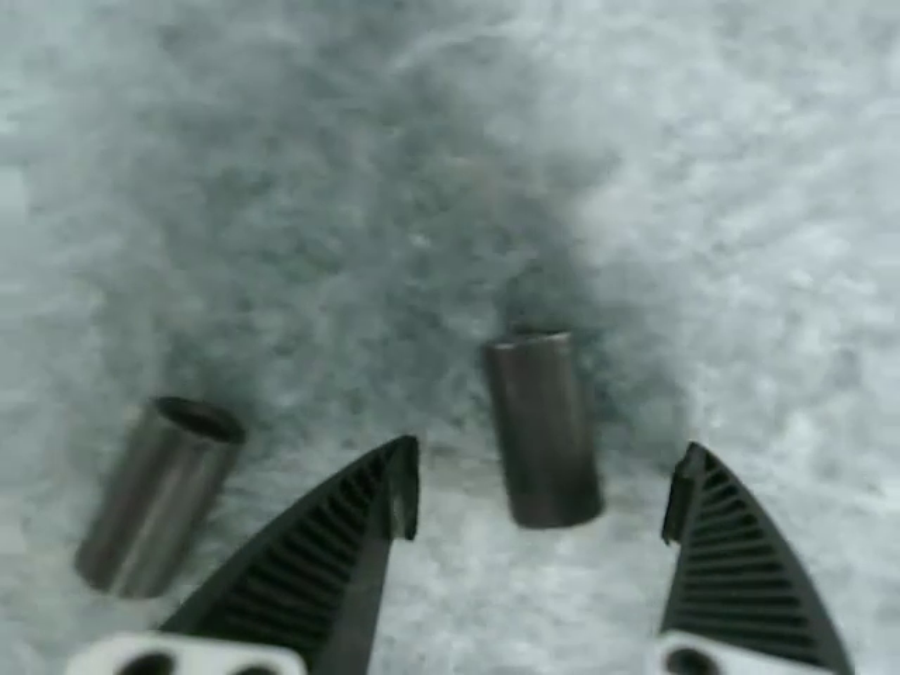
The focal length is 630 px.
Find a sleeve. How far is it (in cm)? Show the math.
Pixel: (546, 429)
Opposite edges: (497, 436), (591, 418)
Size in pixels = sqrt((591 - 497)**2 + (436 - 418)**2) = 96 px
True size ~ 1.8 cm
Distance = focal length * true size / size in pixels = 630 * 1.8 / 96 = 11.8 cm
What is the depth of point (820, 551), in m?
0.125
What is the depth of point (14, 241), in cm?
12.9
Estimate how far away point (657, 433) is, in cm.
12.5
